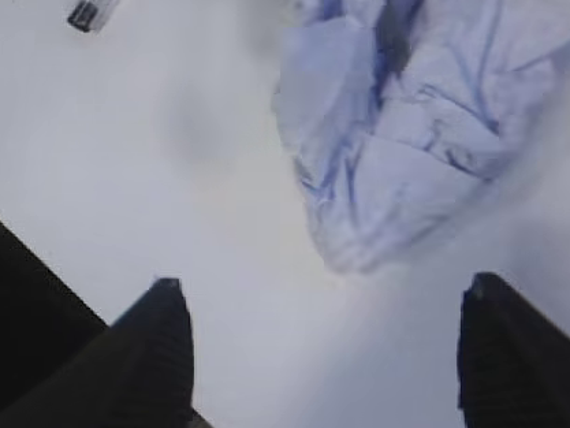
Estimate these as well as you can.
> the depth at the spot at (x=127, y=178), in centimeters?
It's 25.2 cm away.
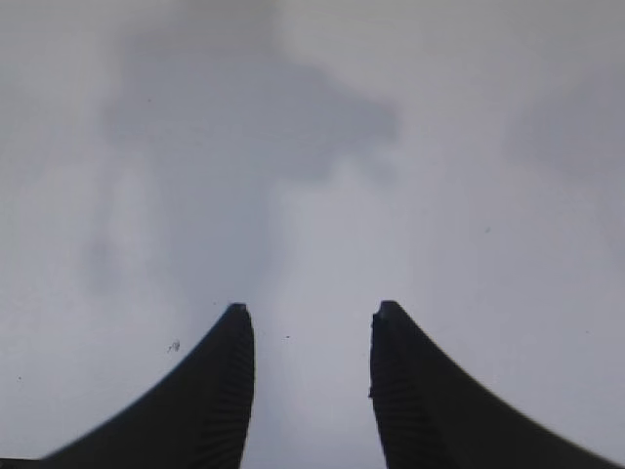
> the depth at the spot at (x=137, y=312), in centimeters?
It's 28.3 cm away.
